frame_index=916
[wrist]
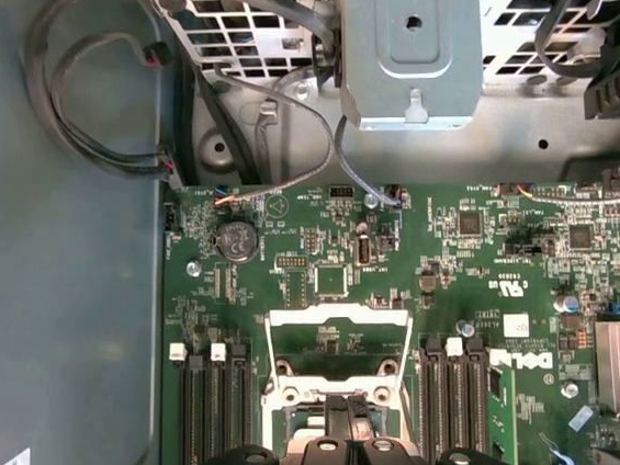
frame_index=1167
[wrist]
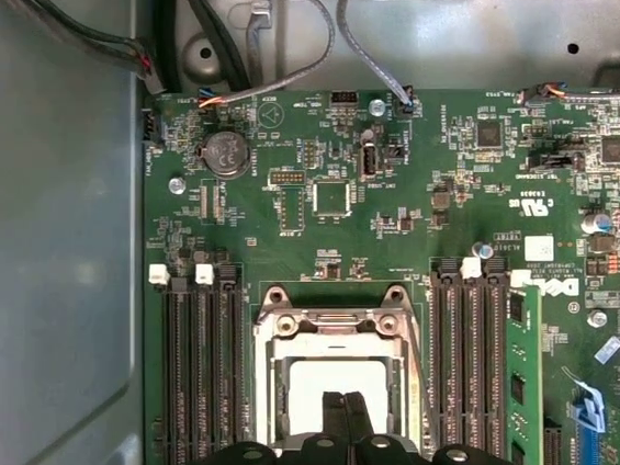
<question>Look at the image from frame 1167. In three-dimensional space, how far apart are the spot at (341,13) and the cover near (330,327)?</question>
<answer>5.0 in</answer>
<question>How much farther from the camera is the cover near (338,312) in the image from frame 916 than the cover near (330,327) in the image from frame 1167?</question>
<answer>1.2 in</answer>
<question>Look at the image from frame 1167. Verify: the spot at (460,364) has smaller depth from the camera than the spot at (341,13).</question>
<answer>no</answer>
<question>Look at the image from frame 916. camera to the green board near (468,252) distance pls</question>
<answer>9.0 in</answer>
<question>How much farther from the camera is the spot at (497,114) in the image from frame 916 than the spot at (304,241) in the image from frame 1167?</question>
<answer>1.7 in</answer>
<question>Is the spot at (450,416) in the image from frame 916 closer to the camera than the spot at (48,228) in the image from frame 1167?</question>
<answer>no</answer>
